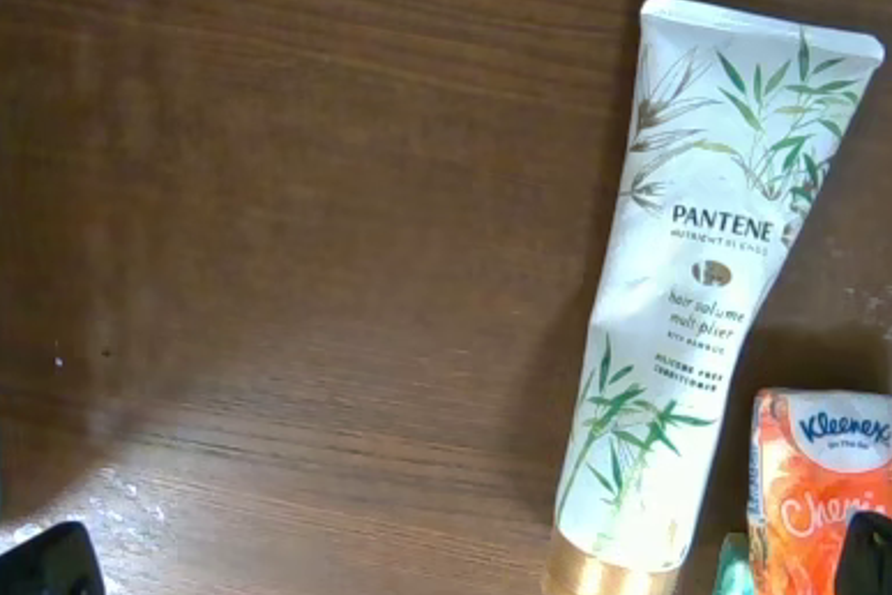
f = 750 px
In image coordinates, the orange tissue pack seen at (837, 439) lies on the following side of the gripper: right.
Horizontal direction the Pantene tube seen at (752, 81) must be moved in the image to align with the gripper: left.
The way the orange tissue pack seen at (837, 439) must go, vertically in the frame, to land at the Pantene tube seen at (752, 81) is up.
